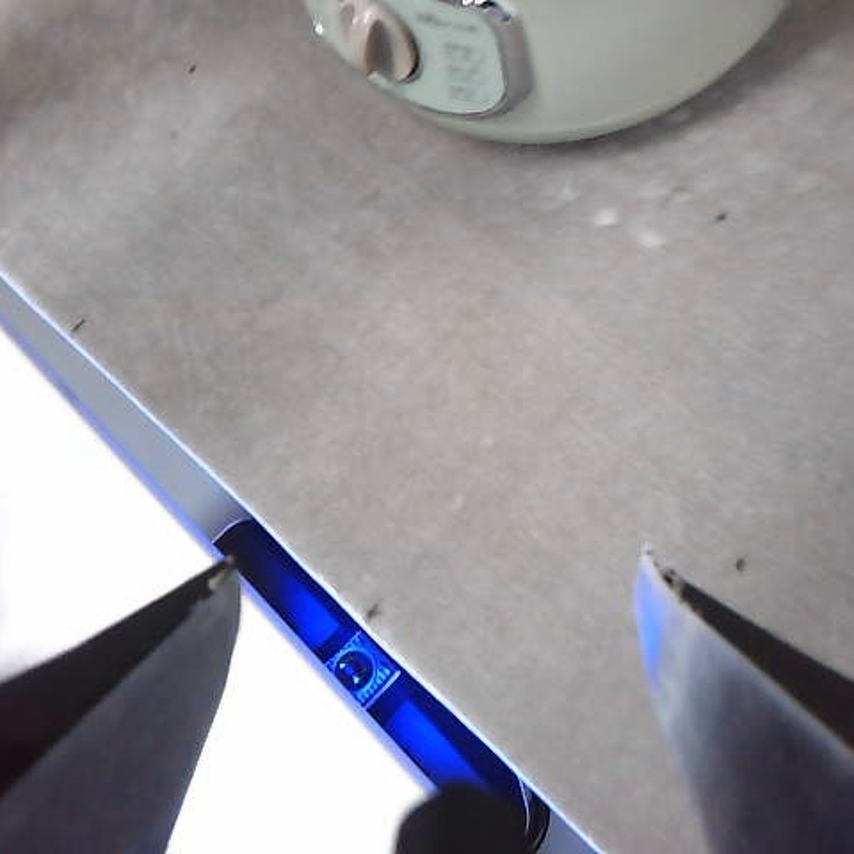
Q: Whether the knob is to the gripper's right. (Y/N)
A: N
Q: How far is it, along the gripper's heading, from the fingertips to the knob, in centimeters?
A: 24.3 cm
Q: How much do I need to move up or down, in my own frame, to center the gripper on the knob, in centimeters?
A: 9.8 cm up
